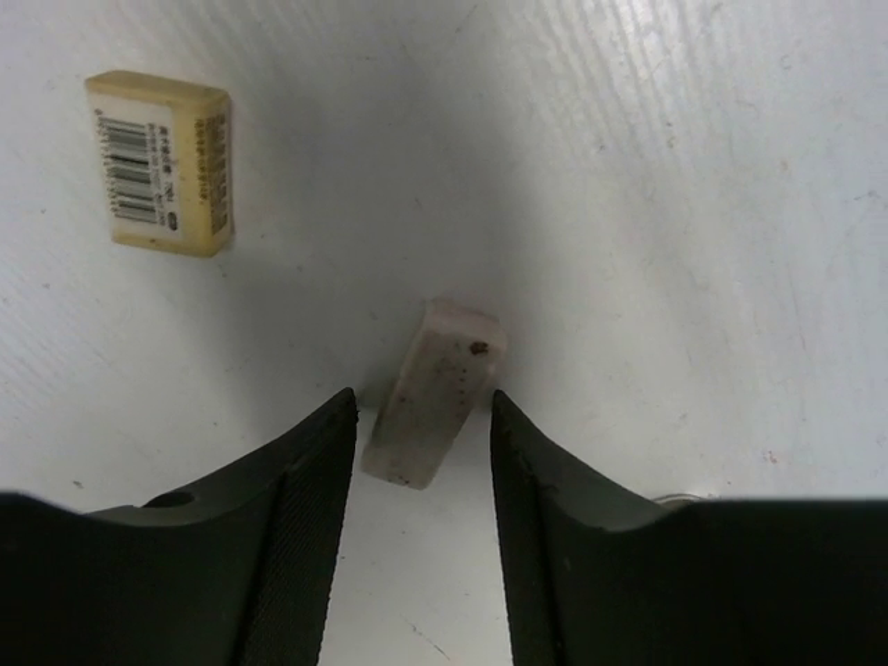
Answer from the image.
The barcoded yellow eraser @ (160, 164) length?
A: 34 mm
B: 16 mm
-> A
From this vantage point, how far off is the pale eraser @ (444, 364)?
A: 92 mm
B: 130 mm
-> B
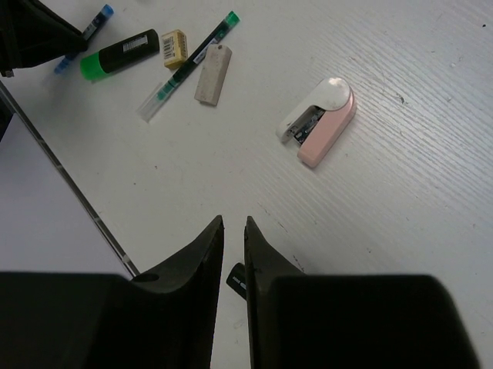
The beige eraser @ (213, 74) length?
A: 35 mm
B: 57 mm
C: 149 mm
D: 92 mm
-> B
From this vantage point, how far off is the small yellowish eraser @ (175, 46)?
A: 178 mm
B: 298 mm
C: 497 mm
-> B
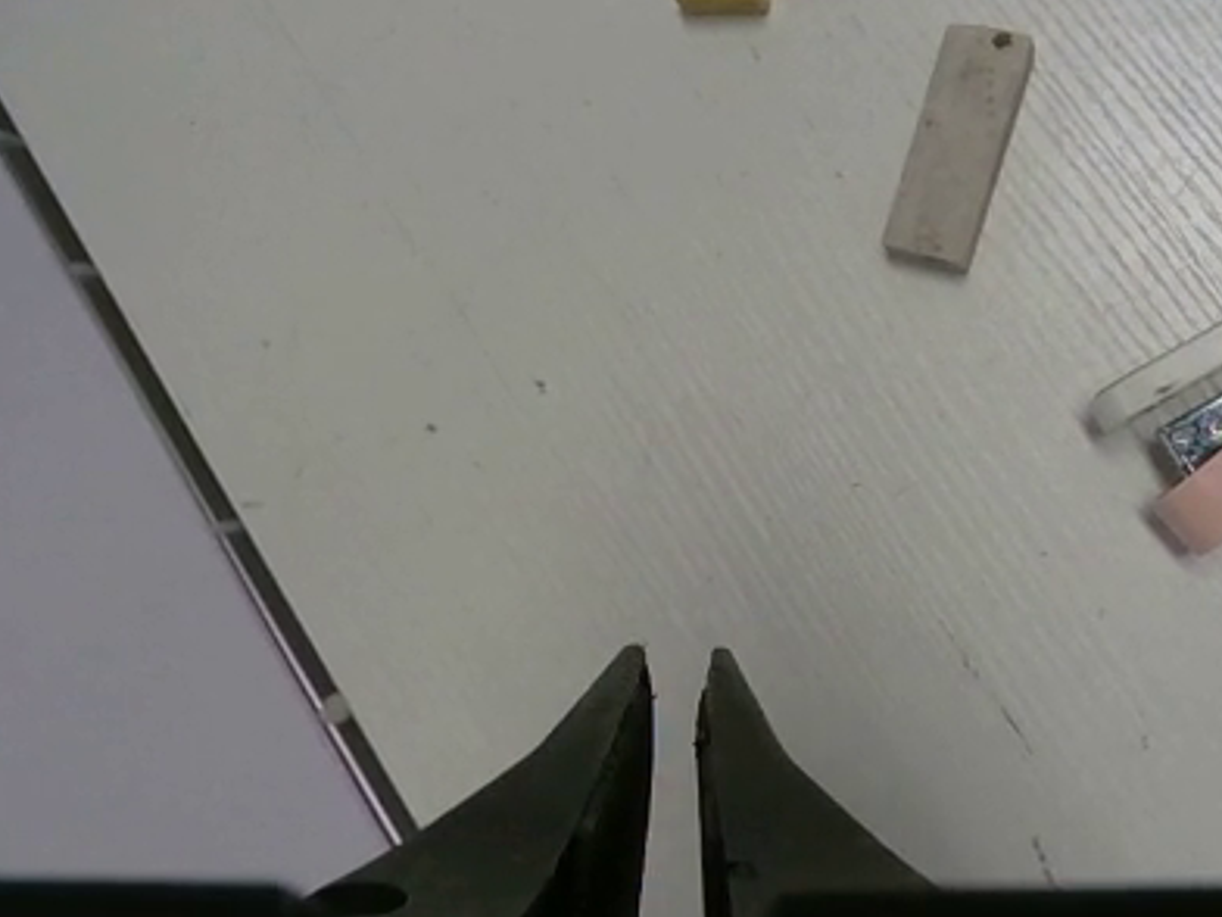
The flat beige eraser length?
A: 57 mm
B: 39 mm
-> A
From this vantage point, how far off is the flat beige eraser?
A: 616 mm
B: 283 mm
C: 418 mm
D: 907 mm
-> B
